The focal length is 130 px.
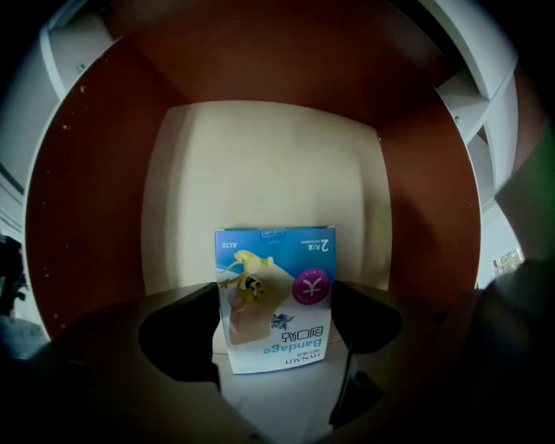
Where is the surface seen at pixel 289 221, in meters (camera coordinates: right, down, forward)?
(0.010, 0.001, 0.115)

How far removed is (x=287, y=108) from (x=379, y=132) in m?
0.138

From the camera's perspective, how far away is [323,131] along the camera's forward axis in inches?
5.14

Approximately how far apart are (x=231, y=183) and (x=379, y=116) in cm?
21.2

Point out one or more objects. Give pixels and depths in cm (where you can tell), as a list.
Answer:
- drawer (87, 225)
- bandage box (275, 277): 8.1 cm

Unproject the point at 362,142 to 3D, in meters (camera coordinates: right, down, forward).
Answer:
(0.109, -0.101, 0.139)

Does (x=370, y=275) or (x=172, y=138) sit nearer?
(x=172, y=138)

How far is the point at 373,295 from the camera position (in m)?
0.050

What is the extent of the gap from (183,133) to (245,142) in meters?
0.070

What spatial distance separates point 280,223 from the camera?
11.4 centimetres

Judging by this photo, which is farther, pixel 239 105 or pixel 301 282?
pixel 239 105

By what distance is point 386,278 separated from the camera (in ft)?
0.431

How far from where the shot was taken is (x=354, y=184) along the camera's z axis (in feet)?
0.429

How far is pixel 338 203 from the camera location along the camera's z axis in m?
0.125

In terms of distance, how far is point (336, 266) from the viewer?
0.119 m

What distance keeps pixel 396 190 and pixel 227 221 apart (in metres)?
0.197

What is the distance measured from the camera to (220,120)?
0.112 m

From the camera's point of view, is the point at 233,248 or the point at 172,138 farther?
the point at 172,138
